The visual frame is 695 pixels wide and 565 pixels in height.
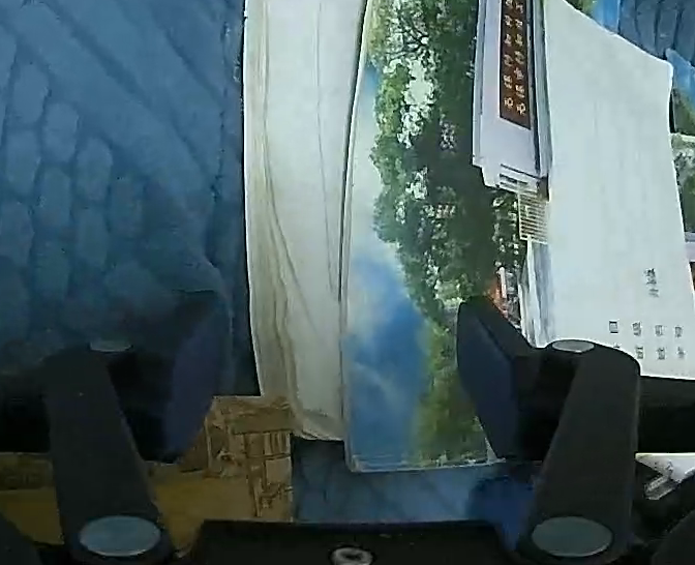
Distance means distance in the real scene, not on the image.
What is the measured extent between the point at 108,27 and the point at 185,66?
0.02m

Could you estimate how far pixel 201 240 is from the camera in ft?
0.57

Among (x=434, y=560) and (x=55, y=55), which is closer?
(x=434, y=560)

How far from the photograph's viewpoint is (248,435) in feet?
0.51

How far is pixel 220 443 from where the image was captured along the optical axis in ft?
0.49

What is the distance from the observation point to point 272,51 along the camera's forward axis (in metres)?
0.19

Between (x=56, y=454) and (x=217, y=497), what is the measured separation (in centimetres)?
7.4

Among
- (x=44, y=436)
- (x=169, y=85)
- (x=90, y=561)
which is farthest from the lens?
(x=169, y=85)

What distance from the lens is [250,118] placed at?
0.613 feet

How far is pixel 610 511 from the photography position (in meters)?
0.07

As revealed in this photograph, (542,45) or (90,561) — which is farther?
(542,45)

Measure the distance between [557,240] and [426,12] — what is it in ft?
0.30

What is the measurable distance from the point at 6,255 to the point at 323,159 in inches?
3.43

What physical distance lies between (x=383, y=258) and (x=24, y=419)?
127 millimetres

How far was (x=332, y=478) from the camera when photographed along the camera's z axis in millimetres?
191

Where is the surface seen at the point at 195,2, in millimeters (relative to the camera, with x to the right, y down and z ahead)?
(-38, -68, 179)

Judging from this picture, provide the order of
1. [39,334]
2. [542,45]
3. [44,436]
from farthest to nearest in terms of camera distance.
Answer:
[542,45] > [39,334] > [44,436]

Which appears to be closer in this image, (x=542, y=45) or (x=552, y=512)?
(x=552, y=512)

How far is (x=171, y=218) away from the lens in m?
0.17

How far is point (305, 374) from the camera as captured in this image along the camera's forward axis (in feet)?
0.61

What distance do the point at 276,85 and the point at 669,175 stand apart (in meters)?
0.21

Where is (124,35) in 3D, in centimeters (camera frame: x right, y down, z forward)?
(-5.2, -5.6, 16.6)

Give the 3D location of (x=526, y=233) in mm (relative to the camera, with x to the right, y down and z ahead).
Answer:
(59, -15, 248)
